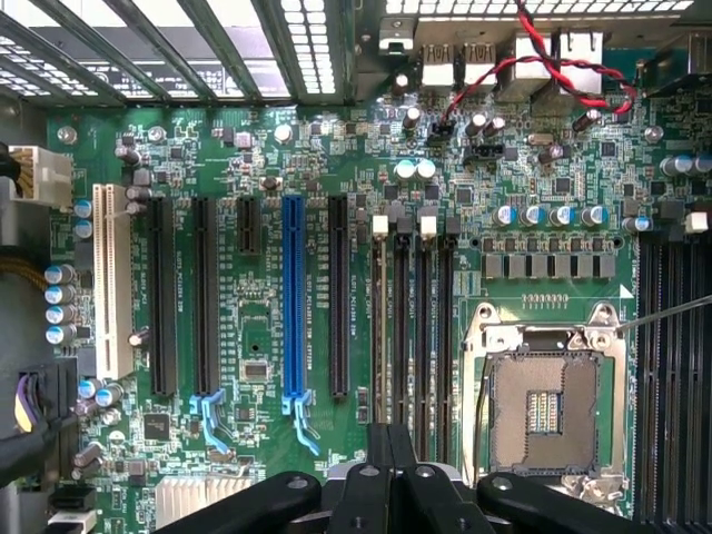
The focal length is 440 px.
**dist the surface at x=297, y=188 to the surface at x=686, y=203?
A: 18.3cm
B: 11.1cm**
A: 18.3cm

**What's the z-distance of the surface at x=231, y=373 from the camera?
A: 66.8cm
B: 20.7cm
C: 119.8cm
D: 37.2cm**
B: 20.7cm

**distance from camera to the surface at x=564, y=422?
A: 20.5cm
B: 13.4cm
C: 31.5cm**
A: 20.5cm

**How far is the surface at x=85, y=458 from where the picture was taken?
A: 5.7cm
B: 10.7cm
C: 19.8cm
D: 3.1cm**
C: 19.8cm

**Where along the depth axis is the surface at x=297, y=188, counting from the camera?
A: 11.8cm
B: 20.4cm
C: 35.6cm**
B: 20.4cm

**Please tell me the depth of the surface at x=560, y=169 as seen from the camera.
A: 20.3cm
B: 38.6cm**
A: 20.3cm

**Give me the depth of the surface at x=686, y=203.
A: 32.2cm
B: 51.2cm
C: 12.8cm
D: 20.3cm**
D: 20.3cm

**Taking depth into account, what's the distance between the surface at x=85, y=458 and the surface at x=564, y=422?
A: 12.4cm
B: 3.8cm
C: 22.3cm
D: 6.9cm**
C: 22.3cm

